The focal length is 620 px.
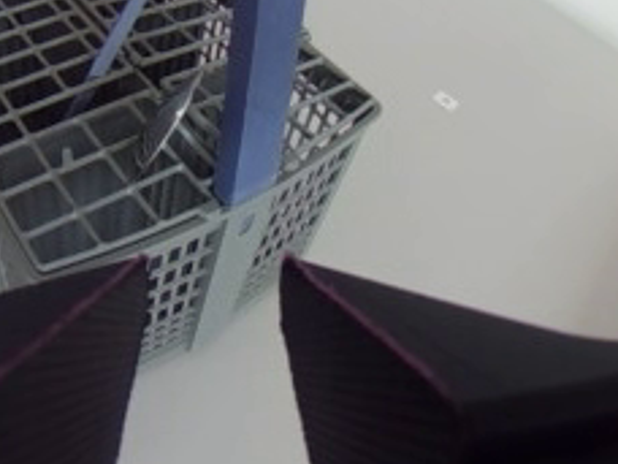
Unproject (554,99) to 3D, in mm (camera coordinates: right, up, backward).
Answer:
(214, 105, -495)

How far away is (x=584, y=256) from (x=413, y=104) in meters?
0.165

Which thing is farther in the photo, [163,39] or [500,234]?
[500,234]

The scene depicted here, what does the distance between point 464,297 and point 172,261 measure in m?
0.202

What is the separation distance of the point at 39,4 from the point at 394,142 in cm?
25.4

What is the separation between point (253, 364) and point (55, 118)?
0.150 meters

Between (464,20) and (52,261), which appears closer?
(52,261)

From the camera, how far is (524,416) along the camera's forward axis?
4.6 centimetres

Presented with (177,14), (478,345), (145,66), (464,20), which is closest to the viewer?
(478,345)

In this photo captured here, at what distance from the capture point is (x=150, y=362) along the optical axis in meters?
0.277

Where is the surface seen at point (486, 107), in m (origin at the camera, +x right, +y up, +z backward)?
(0.140, 0.092, -0.462)

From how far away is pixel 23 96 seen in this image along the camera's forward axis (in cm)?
19.9

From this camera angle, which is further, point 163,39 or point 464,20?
point 464,20

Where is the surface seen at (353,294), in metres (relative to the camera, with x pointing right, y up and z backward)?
(0.006, -0.009, -0.085)

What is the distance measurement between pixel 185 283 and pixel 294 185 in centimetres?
5.2

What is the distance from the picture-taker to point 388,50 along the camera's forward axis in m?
0.475

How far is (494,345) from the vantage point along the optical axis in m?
0.064

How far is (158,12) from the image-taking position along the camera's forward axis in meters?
0.236

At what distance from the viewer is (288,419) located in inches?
11.00

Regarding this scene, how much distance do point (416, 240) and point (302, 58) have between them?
0.155m

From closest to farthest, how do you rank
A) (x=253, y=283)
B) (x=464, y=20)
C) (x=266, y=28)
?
(x=266, y=28) → (x=253, y=283) → (x=464, y=20)

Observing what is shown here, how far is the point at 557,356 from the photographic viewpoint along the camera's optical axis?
0.060 metres

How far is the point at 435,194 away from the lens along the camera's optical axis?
1.280ft
